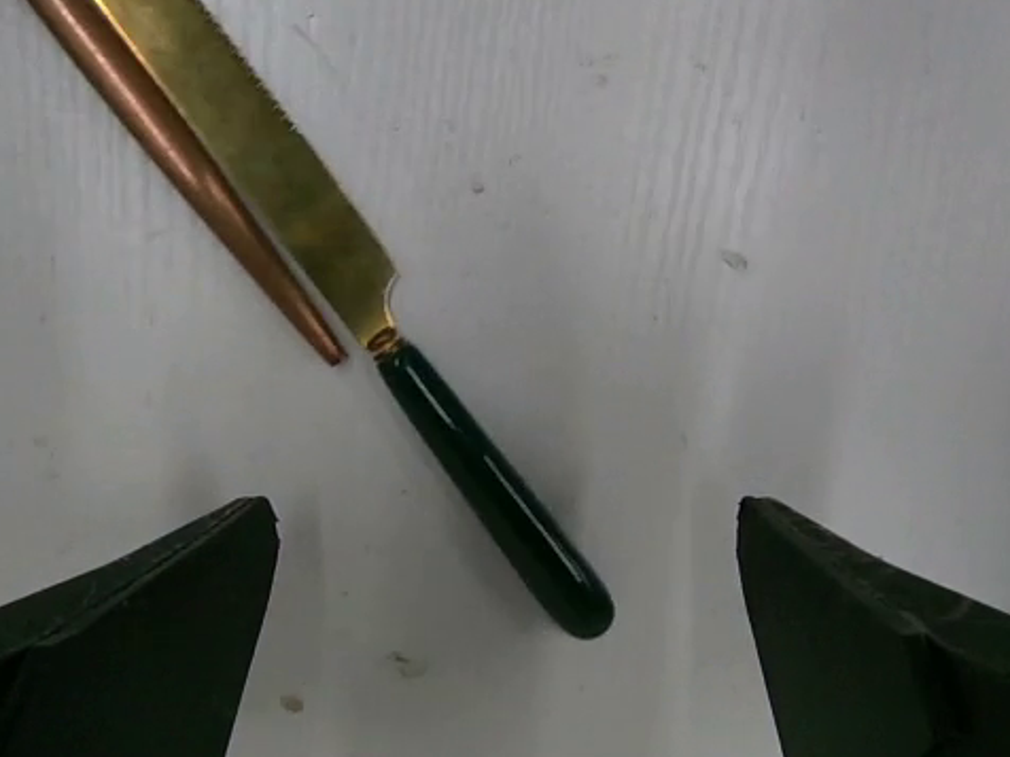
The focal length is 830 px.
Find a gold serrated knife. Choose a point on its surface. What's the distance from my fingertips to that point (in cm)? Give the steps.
Where the fingertips would meet: pixel (499, 516), depth ≈ 14.9 cm
Gold serrated knife: pixel (155, 11), depth ≈ 14.8 cm
Forward = object depth - fingertip depth = 14.8 - 14.9 = -0.1 cm
Right of the fingertips ≈ -6.2 cm
Down from the fingertips ≈ -9.1 cm
Straight-line distance = √(forward² + right² + down²) = √((-0.1)² + (-6.2)² + (-9.1)²) = 11.0 cm
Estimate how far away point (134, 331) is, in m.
0.164
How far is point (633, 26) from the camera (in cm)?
16.7
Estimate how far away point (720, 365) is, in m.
0.189
